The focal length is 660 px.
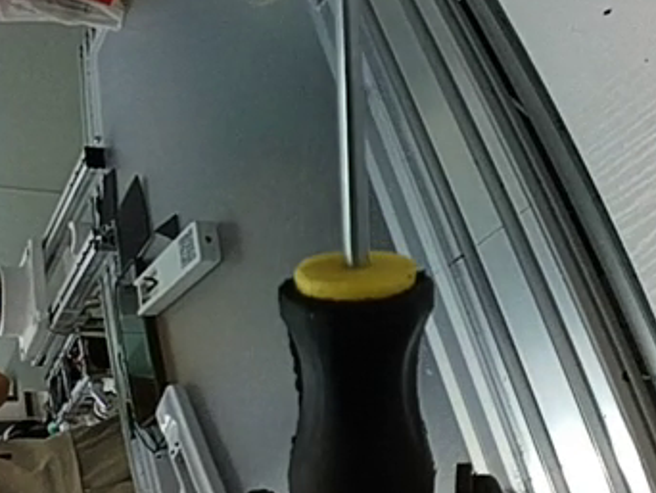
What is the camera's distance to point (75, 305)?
2.773ft

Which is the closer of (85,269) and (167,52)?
(167,52)

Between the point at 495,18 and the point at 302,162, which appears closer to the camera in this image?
the point at 495,18

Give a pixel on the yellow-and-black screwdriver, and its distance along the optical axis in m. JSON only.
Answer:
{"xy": [353, 432], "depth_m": 0.076}

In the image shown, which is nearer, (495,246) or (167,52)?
(495,246)

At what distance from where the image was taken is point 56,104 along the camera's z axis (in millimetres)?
1546

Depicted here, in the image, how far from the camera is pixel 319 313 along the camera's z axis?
0.073 meters

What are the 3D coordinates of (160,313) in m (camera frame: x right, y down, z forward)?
(-0.162, 0.066, 0.625)

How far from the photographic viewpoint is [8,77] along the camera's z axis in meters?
1.417

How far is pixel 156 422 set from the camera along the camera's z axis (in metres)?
0.615

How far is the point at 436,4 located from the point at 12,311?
81.9 cm

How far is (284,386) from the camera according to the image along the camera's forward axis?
0.450m

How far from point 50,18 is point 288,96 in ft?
1.470

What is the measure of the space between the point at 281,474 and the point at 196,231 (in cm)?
20.0

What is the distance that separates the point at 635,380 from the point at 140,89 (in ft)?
2.000

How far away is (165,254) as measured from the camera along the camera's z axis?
565mm

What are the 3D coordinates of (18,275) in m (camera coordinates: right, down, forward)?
(-0.475, 0.051, 0.940)

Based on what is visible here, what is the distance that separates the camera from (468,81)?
0.326 meters
